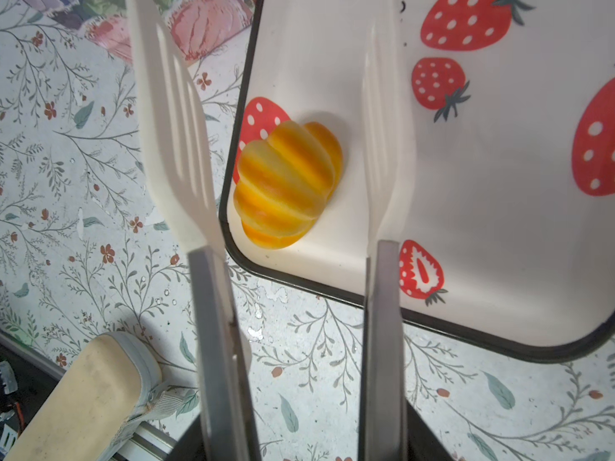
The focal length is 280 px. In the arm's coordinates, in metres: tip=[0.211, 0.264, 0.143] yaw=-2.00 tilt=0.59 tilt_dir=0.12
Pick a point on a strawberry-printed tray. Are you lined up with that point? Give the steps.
Strawberry-printed tray: at (551, 89)
Going straight down, the gripper lands at: (306, 406)
Error right in the picture ~ 0.119 m
Error up in the picture ~ 0.142 m
Picture right, in the arm's axes = (cos(yaw), sin(yaw)) = (cos(-2.00), sin(-2.00)) = (-0.416, -0.909)
Picture up, in the arm's axes = (-sin(yaw), cos(yaw)) = (0.909, -0.416)
Move = error right * picture right + error up * picture up = 0.119 * (-0.416, -0.909) + 0.142 * (0.909, -0.416) = (0.080, -0.167) m
Target = tip + move = (0.211, 0.264) + (0.080, -0.167) = (0.291, 0.097) m
Distance to move = sqrt(0.080**2 + (-0.167)**2) = 0.185 m
Lined up (within 0.02 m)? 0.185 >= 0.02, so no
